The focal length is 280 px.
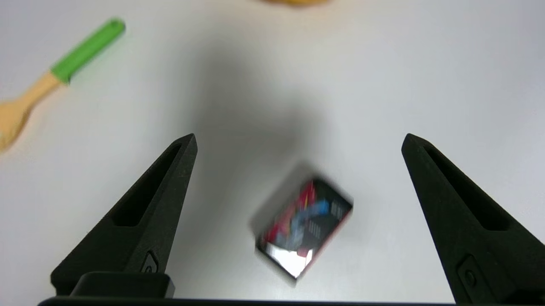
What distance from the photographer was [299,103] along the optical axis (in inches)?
10.71

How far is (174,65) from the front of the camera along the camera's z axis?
269 millimetres

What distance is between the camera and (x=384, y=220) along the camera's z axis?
0.857 ft

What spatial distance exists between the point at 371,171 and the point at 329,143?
0.05 metres

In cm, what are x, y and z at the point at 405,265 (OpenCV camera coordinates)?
(12.3, 10.4, 25.9)

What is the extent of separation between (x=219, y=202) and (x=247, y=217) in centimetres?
3.0

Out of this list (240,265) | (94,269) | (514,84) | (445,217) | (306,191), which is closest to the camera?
(94,269)

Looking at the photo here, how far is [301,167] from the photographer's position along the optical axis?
0.875ft

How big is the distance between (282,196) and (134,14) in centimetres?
23.2

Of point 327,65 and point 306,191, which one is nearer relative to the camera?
point 306,191

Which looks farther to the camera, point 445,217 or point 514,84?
point 514,84

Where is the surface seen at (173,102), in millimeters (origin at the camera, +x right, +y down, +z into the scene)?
(-97, -50, 265)

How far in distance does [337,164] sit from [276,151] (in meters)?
0.06

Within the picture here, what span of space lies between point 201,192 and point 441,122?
0.814ft

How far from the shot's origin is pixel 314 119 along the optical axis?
0.890 feet

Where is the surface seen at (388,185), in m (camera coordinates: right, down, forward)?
(0.110, 0.030, 0.266)

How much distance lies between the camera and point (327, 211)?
8.29 inches

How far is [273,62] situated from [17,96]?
0.25m

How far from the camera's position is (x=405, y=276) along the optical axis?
0.844 feet

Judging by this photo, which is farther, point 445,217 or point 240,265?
point 240,265

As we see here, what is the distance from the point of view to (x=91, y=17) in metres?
0.27

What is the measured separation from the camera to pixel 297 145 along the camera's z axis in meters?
0.27

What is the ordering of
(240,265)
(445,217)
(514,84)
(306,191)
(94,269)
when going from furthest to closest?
(514,84)
(240,265)
(306,191)
(445,217)
(94,269)
